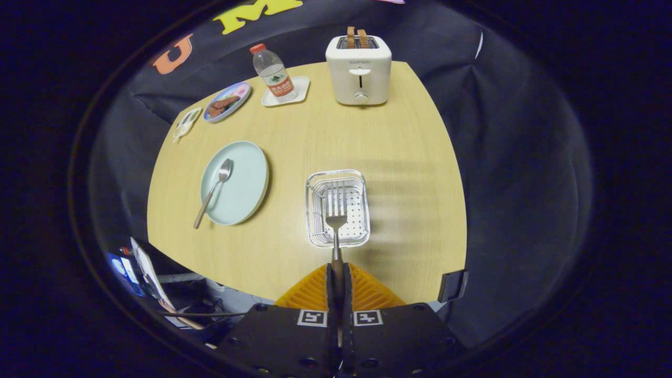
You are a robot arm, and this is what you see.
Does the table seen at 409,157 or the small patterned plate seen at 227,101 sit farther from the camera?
The small patterned plate is more distant.

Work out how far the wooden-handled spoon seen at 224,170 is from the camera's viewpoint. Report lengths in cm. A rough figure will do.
The depth is 34 cm.

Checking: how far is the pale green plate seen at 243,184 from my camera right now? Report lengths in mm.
Its depth is about 335 mm.

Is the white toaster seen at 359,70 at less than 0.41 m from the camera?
yes

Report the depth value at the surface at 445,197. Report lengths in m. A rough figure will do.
The surface at 445,197 sits about 0.28 m away.

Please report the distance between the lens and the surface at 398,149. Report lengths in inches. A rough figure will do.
Roughly 13 in from the viewpoint.

